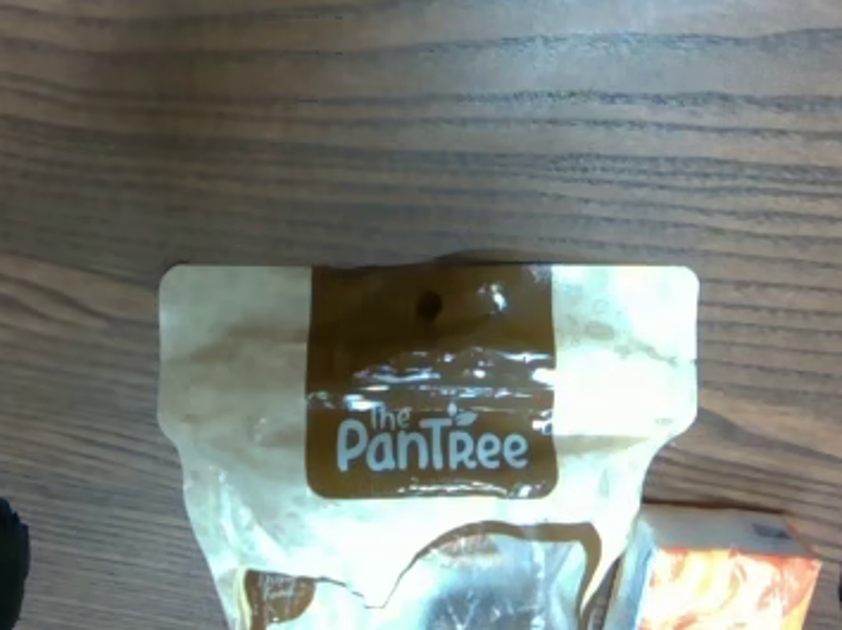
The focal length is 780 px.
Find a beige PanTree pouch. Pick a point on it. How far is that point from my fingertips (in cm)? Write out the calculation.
Where the fingertips would meet: at (414, 541), depth ~ 9.5 cm
Beige PanTree pouch: at (422, 412), depth ~ 21.2 cm
Forward = object depth - fingertip depth = 21.2 - 9.5 = 11.7 cm
Right of the fingertips ~ 0.1 cm
Down from the fingertips ~ 0.6 cm
Distance = sqrt(forward**2 + right**2 + down**2) = sqrt(11.7**2 + 0.1**2 + 0.6**2) = 11.7 cm
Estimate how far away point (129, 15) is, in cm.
20.2
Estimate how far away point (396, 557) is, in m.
0.225
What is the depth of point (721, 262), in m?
0.223
